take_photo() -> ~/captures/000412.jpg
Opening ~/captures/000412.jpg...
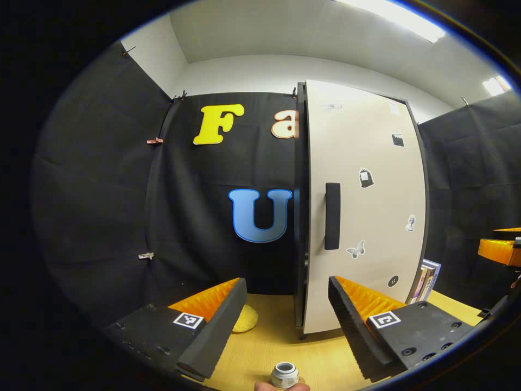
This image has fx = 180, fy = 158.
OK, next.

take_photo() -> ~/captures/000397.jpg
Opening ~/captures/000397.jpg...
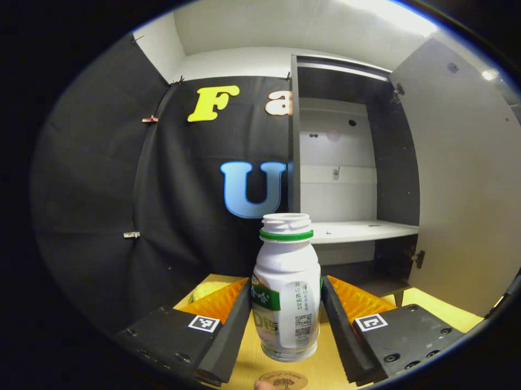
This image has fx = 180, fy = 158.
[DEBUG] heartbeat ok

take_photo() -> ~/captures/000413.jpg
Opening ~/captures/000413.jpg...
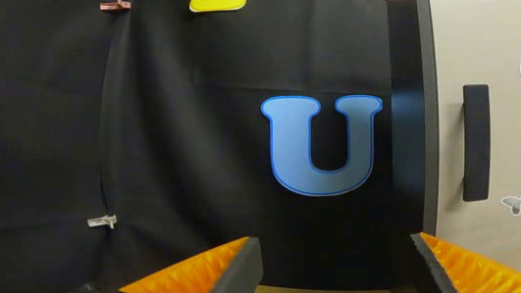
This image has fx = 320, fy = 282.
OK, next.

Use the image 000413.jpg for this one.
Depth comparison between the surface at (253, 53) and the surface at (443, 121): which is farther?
the surface at (253, 53)
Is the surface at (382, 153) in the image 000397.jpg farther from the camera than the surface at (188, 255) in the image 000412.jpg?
no
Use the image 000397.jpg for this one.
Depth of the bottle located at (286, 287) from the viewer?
3.7 inches
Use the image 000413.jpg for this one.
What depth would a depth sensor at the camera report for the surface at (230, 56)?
33.3 inches
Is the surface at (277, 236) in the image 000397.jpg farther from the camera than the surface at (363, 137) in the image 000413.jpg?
no
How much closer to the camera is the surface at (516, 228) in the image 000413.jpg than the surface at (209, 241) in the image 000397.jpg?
21.8 inches
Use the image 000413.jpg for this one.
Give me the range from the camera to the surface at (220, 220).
35.3 inches
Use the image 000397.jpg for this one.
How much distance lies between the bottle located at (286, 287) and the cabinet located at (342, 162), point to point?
26.1 inches
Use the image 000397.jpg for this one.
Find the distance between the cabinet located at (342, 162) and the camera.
25.0 inches
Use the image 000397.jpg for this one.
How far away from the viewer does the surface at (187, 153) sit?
33.8 inches
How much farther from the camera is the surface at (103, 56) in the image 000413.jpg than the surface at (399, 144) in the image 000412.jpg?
20.6 inches
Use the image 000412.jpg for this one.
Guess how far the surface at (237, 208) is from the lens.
34.6 inches
